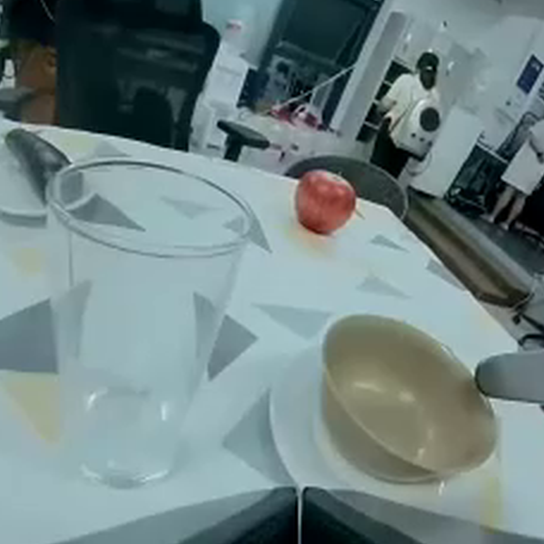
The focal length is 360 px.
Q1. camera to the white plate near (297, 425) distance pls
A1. 20.3 cm

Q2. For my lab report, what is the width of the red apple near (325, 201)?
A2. 7.5 cm

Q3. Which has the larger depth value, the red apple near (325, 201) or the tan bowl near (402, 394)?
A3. The red apple

